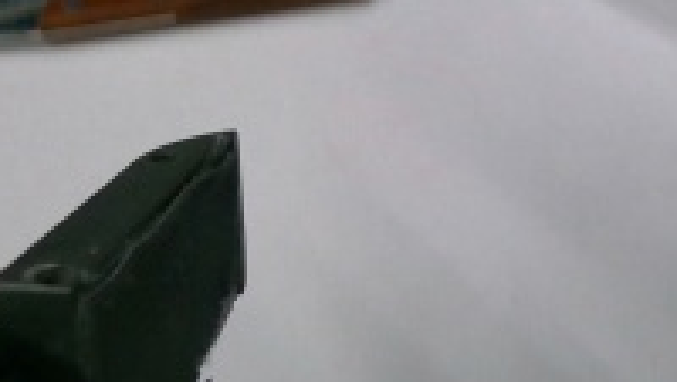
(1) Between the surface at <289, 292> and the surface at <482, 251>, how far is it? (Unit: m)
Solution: 0.042 metres
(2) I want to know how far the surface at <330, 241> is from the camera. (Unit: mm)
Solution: 167 millimetres
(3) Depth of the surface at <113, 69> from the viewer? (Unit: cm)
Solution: 21.9 centimetres
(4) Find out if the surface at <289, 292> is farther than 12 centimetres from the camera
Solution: yes
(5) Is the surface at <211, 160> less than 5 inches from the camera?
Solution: yes
